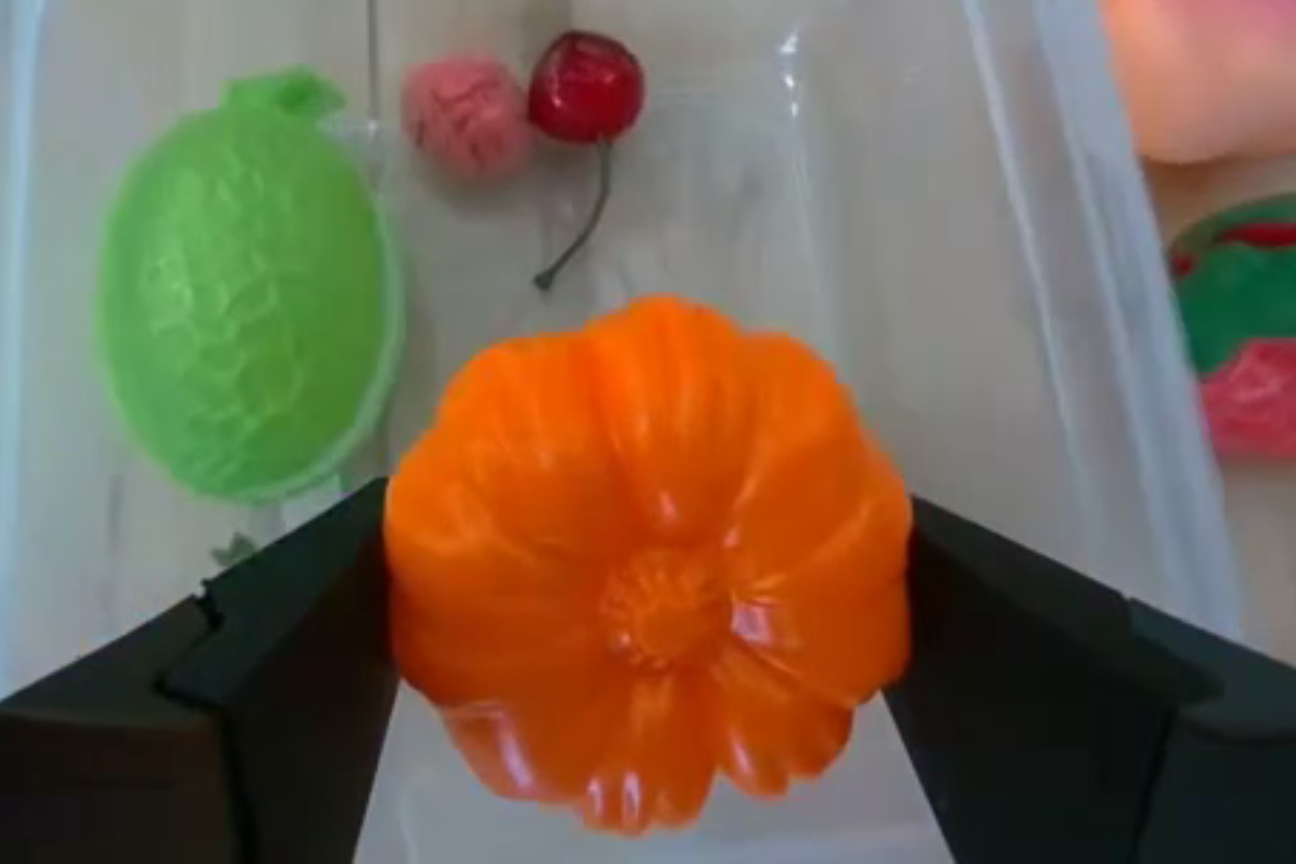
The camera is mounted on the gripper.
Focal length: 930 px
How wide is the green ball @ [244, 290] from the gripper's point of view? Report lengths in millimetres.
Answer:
50
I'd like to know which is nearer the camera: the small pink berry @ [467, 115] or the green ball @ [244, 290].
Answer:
green ball
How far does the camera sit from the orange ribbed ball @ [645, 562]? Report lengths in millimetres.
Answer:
86
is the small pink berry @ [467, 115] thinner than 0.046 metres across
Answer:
Yes
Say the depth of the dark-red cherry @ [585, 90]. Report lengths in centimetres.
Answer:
18.2
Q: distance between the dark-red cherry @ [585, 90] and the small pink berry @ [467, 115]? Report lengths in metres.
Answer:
0.024
